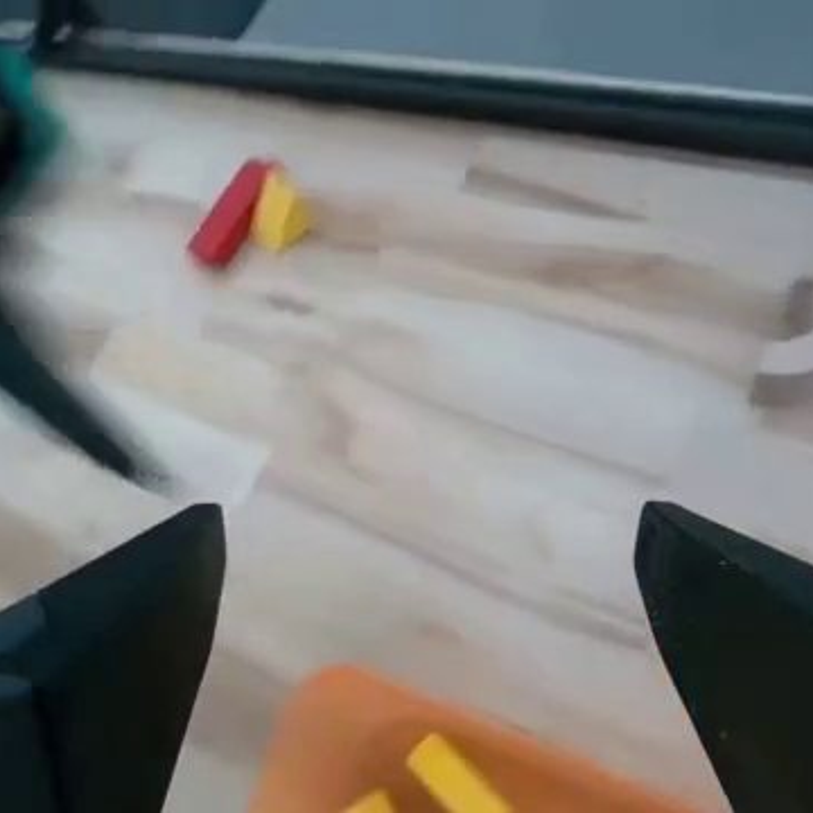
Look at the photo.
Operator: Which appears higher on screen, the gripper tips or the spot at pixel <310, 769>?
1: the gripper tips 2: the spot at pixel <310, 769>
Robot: 1
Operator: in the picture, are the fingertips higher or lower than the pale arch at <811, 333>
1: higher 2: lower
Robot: 2
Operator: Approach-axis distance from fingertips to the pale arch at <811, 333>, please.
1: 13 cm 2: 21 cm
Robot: 2
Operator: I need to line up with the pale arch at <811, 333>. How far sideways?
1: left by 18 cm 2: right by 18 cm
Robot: 2
